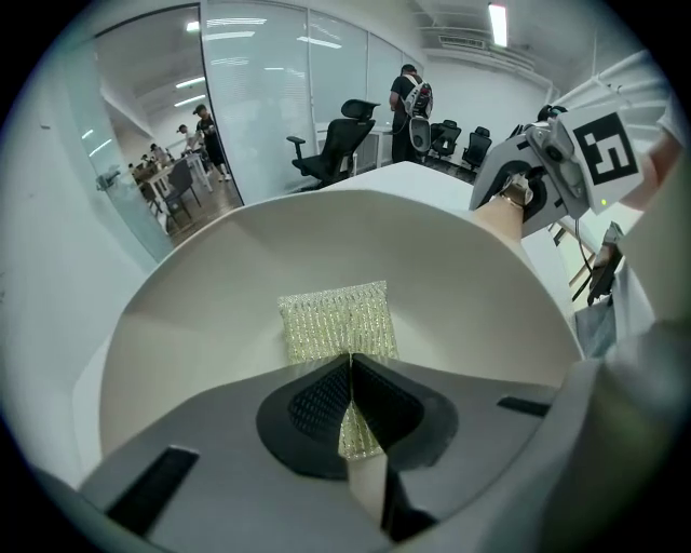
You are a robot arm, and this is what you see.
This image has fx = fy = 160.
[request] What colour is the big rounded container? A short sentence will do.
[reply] It is off-white.
[request] What distance is the scrubber at (x=336, y=325) from the camera at, in inches?
[reply] ~4.9 inches
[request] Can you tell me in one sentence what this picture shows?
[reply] A gripper holds a shiny, ridged pad inside a large pale bowl-like container, with a second gripper device to the right and an office with people and chairs behind.
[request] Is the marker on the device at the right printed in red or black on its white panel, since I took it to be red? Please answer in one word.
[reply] Black
